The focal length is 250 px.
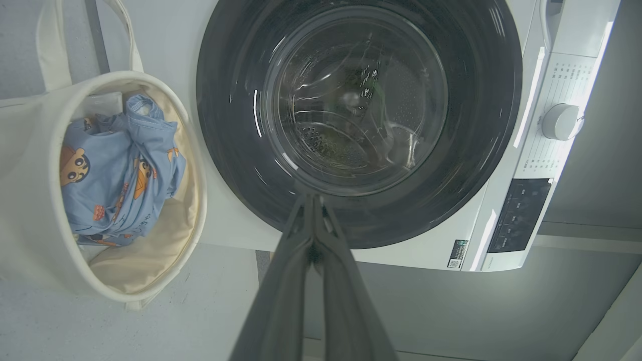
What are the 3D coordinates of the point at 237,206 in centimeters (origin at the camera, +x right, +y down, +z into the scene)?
(-17.3, 2.8, 51.0)

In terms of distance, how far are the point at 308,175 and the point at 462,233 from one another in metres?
0.337

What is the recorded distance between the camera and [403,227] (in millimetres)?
465

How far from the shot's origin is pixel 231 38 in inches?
14.86

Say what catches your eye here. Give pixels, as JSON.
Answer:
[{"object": "knob", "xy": [562, 122]}]

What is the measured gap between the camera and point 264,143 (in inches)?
18.32

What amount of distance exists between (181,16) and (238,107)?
16.4 cm

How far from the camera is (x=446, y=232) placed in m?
0.501

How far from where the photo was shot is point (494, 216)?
47.5cm

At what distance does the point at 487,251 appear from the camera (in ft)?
1.660

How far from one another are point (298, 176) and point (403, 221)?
0.722 feet

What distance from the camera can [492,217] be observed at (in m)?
0.476

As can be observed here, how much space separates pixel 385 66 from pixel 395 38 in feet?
0.144

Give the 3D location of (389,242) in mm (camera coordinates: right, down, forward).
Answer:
(133, 97, 471)

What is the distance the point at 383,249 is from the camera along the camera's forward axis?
531 mm
